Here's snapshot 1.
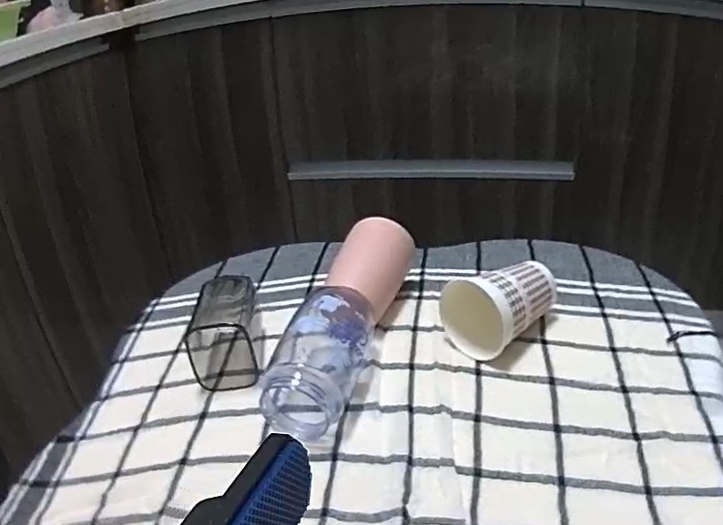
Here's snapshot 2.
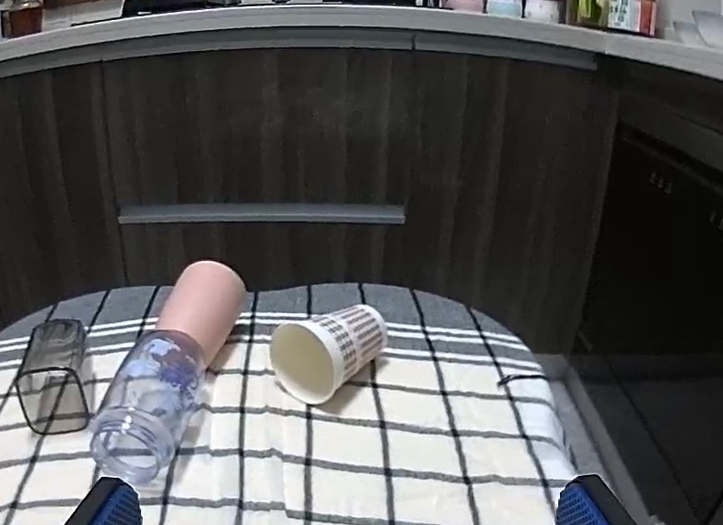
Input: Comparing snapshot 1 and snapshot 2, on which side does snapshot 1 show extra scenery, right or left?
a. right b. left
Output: b
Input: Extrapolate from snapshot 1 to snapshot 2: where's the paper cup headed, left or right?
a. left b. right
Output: a
